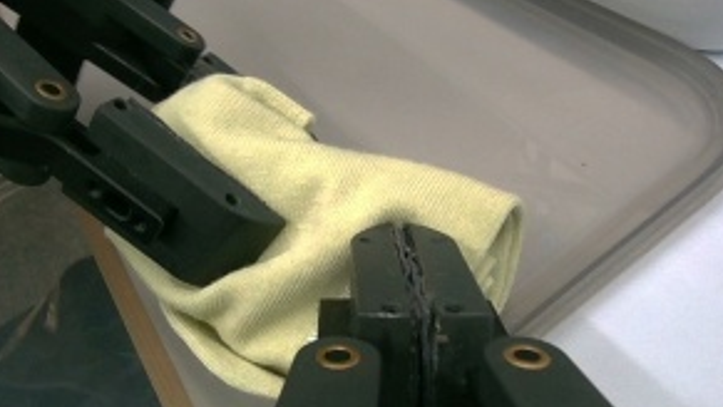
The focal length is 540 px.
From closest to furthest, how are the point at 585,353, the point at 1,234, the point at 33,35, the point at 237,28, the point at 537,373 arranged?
the point at 537,373
the point at 585,353
the point at 33,35
the point at 1,234
the point at 237,28

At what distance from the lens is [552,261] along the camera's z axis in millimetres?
131

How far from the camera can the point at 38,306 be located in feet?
0.488

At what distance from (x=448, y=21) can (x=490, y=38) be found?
0.061ft

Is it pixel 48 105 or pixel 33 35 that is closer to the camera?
pixel 48 105

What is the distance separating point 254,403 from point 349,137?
0.087 metres

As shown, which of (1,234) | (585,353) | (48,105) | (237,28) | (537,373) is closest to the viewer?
(537,373)

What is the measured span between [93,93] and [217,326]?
0.501 feet

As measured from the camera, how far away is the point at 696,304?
0.396 feet

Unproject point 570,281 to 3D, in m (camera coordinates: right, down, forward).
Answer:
(0.049, 0.019, 0.128)

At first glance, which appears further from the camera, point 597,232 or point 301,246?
point 597,232

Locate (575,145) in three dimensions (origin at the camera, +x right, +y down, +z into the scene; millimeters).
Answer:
(60, -16, 153)

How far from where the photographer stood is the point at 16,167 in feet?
0.332

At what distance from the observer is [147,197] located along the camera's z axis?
3.34 inches

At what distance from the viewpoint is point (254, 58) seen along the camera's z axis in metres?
0.204

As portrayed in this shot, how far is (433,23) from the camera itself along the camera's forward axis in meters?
0.199

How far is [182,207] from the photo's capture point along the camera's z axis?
0.085 metres

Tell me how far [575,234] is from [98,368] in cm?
12.5

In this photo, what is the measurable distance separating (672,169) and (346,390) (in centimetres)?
12.0

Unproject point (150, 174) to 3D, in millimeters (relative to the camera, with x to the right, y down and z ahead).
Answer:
(-33, -4, 83)

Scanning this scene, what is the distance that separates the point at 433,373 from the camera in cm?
7.2

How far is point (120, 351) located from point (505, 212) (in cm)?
10.4

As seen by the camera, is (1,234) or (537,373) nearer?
(537,373)
